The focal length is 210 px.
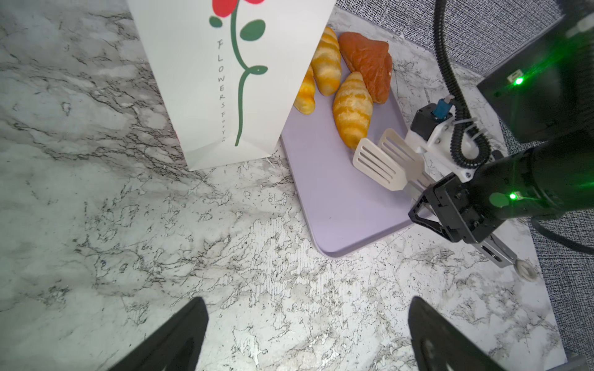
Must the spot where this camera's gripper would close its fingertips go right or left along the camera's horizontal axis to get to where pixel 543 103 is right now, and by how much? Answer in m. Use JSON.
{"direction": "right", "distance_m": 0.182}

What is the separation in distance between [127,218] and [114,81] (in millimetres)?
162

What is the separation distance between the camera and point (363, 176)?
36.1 cm

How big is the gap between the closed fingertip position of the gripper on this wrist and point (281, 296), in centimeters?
19.1

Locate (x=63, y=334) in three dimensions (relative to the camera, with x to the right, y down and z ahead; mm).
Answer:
(-221, 123, 189)

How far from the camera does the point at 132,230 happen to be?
0.227 m

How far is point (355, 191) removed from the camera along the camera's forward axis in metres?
0.346

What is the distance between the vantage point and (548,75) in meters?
0.152

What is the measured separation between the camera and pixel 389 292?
325 millimetres

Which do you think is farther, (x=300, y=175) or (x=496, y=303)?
(x=496, y=303)

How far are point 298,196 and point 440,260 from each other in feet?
0.955

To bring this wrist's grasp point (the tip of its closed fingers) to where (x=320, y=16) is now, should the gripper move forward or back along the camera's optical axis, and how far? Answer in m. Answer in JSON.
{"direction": "forward", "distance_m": 0.037}

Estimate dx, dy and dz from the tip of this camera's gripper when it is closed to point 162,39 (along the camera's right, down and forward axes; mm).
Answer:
(-76, -126, 17)

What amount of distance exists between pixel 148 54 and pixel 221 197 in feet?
0.576

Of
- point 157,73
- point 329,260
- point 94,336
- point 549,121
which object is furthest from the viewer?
point 329,260

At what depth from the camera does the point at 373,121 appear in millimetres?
405

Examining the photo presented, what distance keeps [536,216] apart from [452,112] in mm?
128

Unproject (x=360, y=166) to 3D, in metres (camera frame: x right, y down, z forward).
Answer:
(0.088, -0.035, 0.335)

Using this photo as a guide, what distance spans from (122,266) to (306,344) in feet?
0.737

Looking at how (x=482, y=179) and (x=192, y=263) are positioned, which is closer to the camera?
(x=482, y=179)

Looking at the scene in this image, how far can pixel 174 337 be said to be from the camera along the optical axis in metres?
0.072

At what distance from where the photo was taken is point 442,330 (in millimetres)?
73

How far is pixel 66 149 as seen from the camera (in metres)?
0.223

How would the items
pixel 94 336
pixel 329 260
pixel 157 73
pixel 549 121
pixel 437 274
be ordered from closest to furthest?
pixel 157 73, pixel 549 121, pixel 94 336, pixel 329 260, pixel 437 274

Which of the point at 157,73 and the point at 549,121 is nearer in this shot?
the point at 157,73

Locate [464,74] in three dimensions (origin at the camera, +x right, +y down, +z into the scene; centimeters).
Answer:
(45.1, -30.8, 59.4)

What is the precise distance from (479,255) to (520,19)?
575 mm
